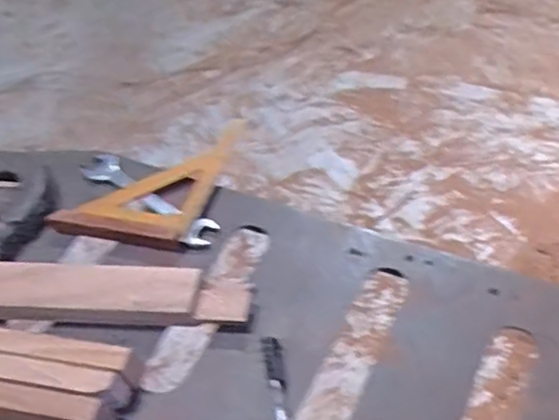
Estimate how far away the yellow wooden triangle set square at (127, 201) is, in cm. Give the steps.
Endpoints: (49, 225), (244, 125)
True size ≈ 23.0 cm
Size in pixels = √((244 - 49)² + (225 - 125)²) = 219 px
Focal length ≈ 630 px
Depth = focal length × true size / size in pixels = 630 × 23.0 / 219 = 66.2 cm
